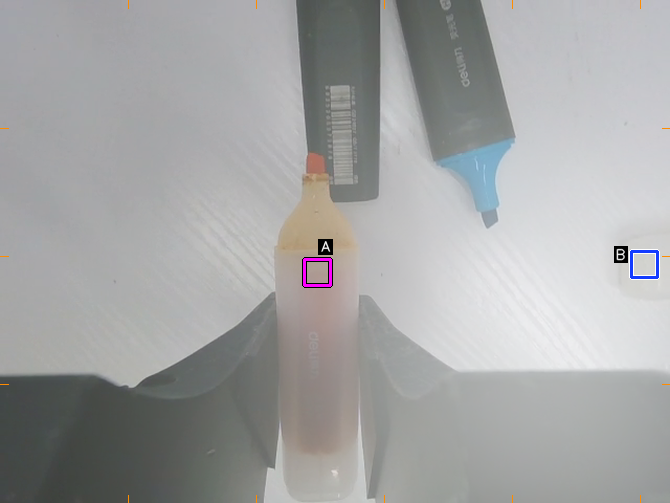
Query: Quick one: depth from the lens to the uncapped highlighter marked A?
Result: 11.6 cm
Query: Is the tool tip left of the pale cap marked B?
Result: yes
